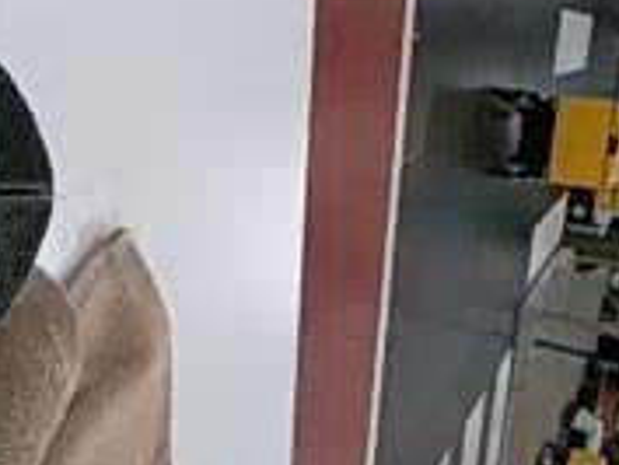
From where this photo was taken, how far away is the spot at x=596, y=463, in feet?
27.9 ft
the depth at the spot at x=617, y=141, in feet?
14.5 ft
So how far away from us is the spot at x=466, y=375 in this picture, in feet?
16.8 ft
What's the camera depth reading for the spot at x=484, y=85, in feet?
14.0 ft
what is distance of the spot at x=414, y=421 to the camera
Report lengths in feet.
13.5 ft
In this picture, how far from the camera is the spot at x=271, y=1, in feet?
1.5 ft
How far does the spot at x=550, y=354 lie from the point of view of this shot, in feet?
27.8 ft
